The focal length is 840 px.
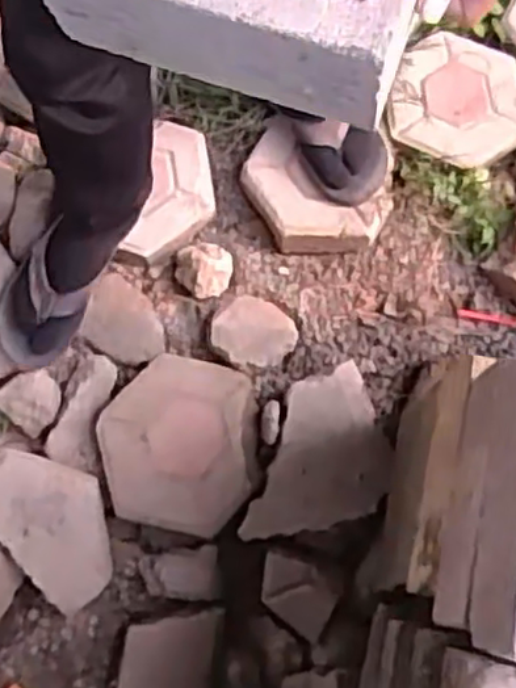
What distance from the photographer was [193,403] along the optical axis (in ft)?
3.507

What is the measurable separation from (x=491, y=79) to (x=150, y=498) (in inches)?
28.93

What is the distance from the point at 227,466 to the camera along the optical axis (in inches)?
40.99

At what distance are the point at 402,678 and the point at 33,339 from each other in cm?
58.7

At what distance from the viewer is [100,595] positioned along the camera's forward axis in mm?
1042

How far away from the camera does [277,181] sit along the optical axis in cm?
109.9

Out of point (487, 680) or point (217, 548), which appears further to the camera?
point (217, 548)

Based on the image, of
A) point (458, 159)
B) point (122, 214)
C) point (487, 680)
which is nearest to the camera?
point (487, 680)

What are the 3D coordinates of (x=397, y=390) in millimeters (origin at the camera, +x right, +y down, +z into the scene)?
(179, 57, 1098)

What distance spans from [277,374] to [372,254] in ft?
0.694

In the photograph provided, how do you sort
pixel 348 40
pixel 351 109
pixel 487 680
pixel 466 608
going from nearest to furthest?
pixel 348 40
pixel 351 109
pixel 487 680
pixel 466 608

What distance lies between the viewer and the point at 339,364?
1092mm

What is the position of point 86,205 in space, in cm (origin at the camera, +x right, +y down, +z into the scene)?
(-20.7, -16.7, 99.2)

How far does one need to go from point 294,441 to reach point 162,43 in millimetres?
661

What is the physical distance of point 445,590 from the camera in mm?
682

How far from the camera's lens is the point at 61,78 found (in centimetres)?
77.4

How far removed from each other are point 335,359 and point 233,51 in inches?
27.69

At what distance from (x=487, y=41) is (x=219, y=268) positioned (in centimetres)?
52.5

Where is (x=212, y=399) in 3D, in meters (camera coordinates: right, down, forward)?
(-0.057, 0.066, 1.067)

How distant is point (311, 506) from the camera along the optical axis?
102.2 cm

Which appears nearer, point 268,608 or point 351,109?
point 351,109

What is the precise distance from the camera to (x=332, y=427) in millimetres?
1040

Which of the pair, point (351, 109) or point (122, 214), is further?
point (122, 214)
